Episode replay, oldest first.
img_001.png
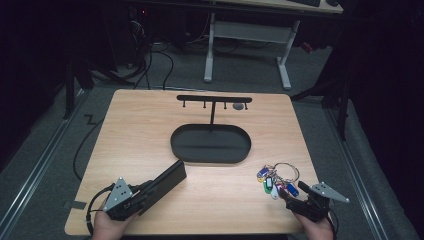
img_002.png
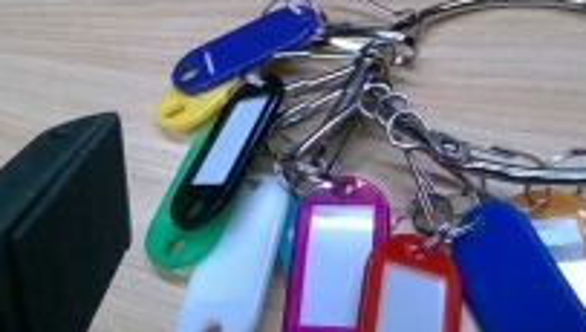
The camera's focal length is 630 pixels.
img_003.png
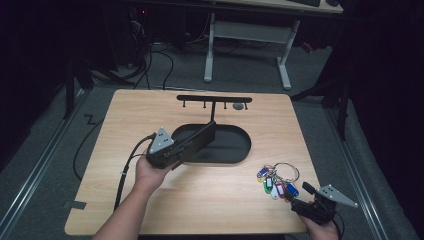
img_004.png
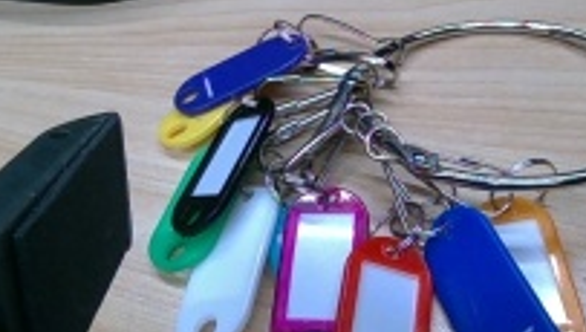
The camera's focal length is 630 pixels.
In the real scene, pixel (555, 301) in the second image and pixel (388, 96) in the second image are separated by 6cm, point to point.
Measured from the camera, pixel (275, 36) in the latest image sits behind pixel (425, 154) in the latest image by 7cm.
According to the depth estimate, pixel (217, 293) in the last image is 15cm from the camera.
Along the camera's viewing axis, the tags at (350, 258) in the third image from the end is 14cm out.
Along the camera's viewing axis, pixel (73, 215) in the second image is 8cm out.
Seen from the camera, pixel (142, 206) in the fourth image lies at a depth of 19cm.
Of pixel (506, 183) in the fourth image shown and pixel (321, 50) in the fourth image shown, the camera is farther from pixel (321, 50) in the fourth image shown.
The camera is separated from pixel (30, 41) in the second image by 22cm.
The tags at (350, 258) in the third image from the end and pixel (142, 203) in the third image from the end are 6cm apart.
